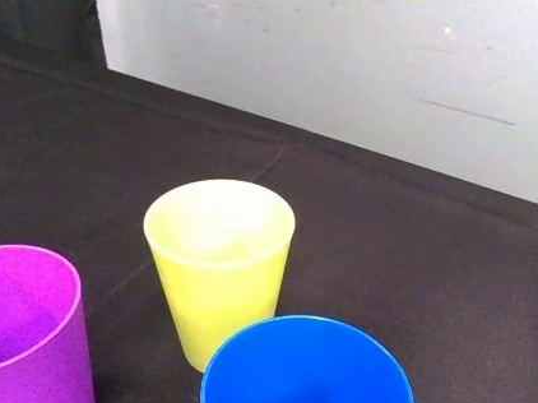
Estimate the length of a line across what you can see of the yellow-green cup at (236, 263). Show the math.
Physical span ≈ 5.6 cm
Edge pixels: (164, 287), (288, 246)
Apparent span = sqrt((288 - 164)^2 + (287 - 246)^2) = 131 px
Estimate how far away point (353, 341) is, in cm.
16.8
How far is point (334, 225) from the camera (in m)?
0.36
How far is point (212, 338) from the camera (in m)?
0.23
